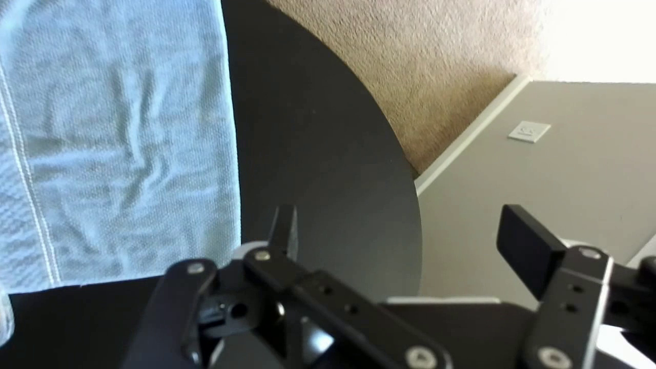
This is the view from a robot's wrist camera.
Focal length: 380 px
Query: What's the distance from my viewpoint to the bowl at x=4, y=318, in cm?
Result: The camera is 51.2 cm from the bowl at x=4, y=318.
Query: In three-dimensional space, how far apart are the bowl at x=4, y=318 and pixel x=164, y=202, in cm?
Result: Just about 25.5 cm.
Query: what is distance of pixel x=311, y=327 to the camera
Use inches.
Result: It's roughly 3.9 in from the lens.
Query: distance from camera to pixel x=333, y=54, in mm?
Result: Roughly 580 mm from the viewpoint.
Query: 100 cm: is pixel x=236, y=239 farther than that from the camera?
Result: no
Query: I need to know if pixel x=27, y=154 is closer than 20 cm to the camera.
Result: no
